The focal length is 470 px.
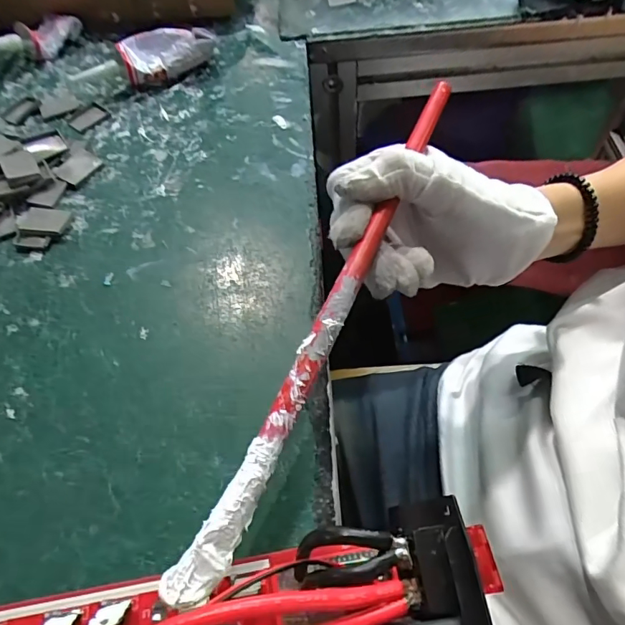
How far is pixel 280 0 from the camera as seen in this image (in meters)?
0.366

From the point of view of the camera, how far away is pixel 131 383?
21.5 centimetres

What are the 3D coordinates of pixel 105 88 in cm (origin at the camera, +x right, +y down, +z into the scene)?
(-14.0, -15.1, 31.7)

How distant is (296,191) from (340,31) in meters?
0.155

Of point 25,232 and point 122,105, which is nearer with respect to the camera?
point 25,232

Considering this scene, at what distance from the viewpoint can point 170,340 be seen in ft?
0.741

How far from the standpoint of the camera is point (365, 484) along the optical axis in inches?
13.99

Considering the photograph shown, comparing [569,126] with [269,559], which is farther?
[569,126]

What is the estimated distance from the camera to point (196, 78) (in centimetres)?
32.4

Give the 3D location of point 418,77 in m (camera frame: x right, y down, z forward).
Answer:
(0.085, -0.188, 0.375)

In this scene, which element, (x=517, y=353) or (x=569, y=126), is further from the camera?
(x=569, y=126)

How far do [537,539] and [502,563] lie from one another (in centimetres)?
2.6

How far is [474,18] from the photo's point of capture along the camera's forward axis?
342 mm

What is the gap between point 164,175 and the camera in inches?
11.01

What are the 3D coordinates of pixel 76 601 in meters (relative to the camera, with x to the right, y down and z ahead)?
(-0.083, 0.102, 0.165)

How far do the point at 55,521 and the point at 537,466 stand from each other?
0.811 ft

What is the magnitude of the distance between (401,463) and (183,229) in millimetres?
233

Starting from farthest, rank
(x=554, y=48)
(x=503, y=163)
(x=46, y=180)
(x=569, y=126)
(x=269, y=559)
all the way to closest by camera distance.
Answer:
1. (x=569, y=126)
2. (x=503, y=163)
3. (x=554, y=48)
4. (x=46, y=180)
5. (x=269, y=559)

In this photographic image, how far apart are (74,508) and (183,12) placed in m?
0.342

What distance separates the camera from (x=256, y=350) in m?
0.225

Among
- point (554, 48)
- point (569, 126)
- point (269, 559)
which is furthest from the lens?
point (569, 126)

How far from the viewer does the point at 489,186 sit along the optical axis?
228mm

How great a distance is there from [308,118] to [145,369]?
19.2 centimetres
